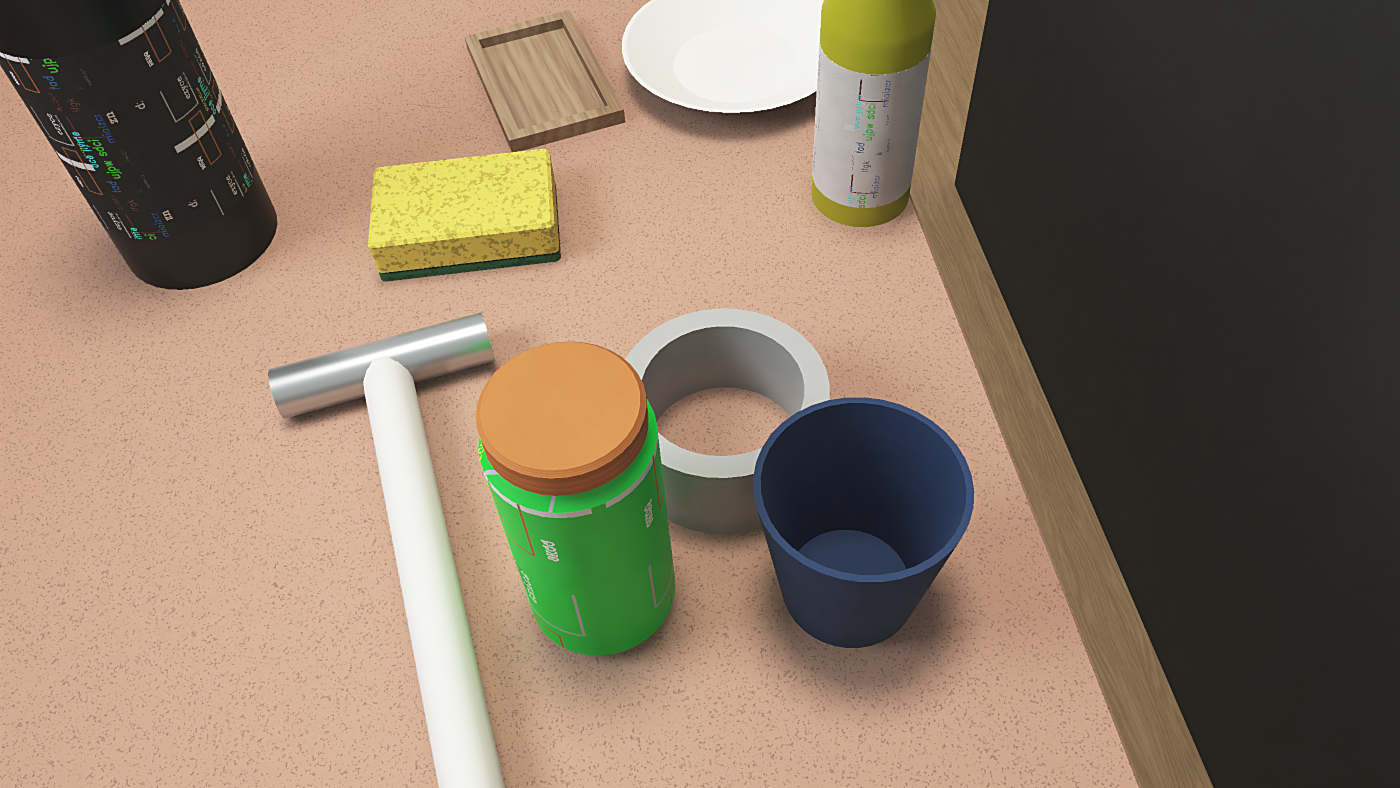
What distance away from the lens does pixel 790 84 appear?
2.352ft

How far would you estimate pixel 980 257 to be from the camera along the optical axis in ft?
5.227

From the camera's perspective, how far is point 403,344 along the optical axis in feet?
1.856

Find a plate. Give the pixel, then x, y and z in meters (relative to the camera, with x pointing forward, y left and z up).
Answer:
(725, 52), at (0.742, -0.017, 0.228)

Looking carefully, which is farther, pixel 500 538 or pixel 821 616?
pixel 500 538

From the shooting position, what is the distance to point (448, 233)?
60.9 cm

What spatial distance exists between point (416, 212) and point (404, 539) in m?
0.209

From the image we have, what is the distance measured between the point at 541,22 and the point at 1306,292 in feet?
2.013

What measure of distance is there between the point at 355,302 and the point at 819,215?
0.270 m

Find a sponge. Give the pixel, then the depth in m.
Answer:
[464,215], 0.618 m

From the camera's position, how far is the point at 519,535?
41.2 centimetres

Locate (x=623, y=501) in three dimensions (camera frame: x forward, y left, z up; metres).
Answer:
(0.395, 0.027, -0.038)

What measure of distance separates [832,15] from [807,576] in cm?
29.0

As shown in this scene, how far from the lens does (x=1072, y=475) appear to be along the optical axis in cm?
136.2

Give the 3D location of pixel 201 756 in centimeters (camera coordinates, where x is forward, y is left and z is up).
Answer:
(46.5, 20.9, -15.2)

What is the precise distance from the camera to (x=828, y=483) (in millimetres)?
492

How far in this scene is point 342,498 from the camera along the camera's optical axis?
541mm

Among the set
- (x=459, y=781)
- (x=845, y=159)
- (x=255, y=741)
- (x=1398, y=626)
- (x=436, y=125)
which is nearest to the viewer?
(x=459, y=781)
